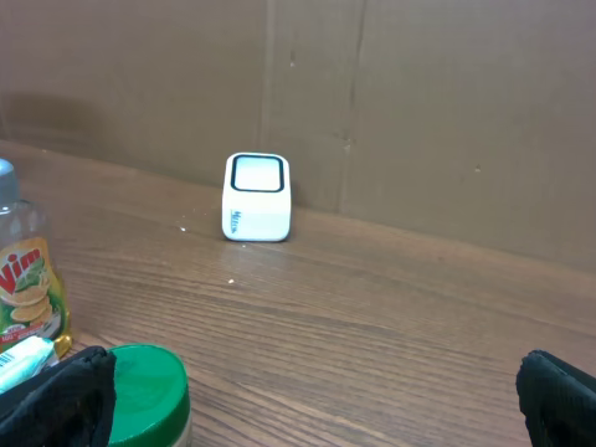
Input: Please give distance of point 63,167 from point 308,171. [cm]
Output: 45.4
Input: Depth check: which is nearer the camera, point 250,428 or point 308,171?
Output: point 250,428
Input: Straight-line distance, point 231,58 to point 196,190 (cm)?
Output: 22.2
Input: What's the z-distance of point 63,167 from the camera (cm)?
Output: 75.6
